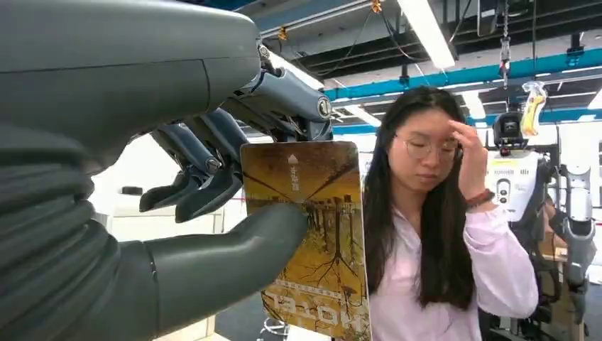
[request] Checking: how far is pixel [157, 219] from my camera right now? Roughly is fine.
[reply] It's about 51 cm away.
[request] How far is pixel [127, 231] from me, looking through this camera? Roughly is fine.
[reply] About 48 cm from the camera.
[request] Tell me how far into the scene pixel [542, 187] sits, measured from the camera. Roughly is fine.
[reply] 145 cm.
